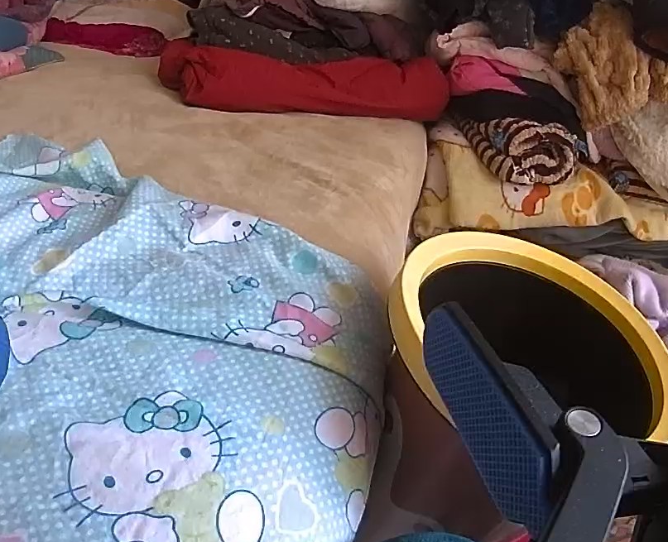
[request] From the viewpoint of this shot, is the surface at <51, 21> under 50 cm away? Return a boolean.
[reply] False
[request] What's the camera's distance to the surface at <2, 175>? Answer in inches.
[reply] Approximately 17 in
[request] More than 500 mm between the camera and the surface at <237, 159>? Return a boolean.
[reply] True
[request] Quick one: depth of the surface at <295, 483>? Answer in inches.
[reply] Approximately 11 in
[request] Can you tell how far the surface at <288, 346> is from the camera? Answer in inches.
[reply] Approximately 14 in
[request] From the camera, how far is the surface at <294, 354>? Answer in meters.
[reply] Approximately 0.34 m
